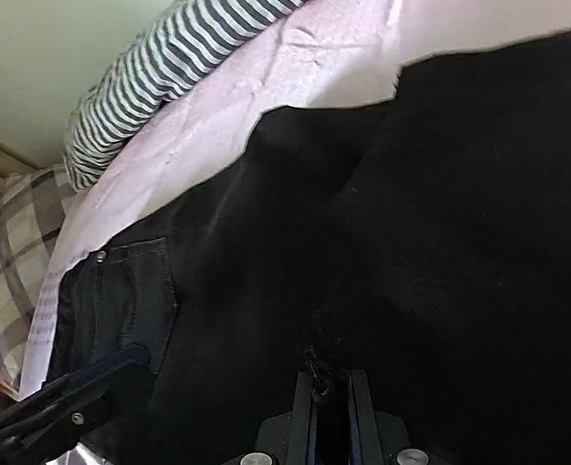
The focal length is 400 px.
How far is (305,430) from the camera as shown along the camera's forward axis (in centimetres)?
8.1

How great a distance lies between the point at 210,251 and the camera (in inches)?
9.16

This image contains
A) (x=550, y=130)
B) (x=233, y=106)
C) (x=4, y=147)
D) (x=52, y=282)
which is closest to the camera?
(x=550, y=130)

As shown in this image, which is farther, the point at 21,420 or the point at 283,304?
the point at 283,304

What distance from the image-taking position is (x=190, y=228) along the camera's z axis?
0.26 m

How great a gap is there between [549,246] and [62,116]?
1.02m

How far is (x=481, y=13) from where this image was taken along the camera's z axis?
204 mm

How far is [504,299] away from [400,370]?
41 mm

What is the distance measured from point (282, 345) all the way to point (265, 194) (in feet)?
0.28

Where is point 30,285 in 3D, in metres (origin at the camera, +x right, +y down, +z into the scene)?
(-0.518, 0.089, 0.685)

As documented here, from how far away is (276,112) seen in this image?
0.25m

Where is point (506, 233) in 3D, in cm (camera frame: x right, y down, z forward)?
(7.1, -0.1, 11.6)

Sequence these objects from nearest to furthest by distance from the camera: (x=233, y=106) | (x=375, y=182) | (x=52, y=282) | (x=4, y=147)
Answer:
(x=375, y=182) → (x=233, y=106) → (x=52, y=282) → (x=4, y=147)

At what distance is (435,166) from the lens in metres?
0.14

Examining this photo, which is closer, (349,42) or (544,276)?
(544,276)

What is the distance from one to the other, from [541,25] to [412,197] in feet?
0.47

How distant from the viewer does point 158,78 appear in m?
0.48

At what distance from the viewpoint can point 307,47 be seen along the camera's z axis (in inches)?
13.10

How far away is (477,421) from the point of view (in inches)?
4.02

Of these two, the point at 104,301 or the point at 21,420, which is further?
the point at 104,301

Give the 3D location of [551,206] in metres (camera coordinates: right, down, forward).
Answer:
(0.085, -0.011, 0.110)

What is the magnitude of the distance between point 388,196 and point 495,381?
0.251 ft

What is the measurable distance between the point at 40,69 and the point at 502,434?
0.97 meters
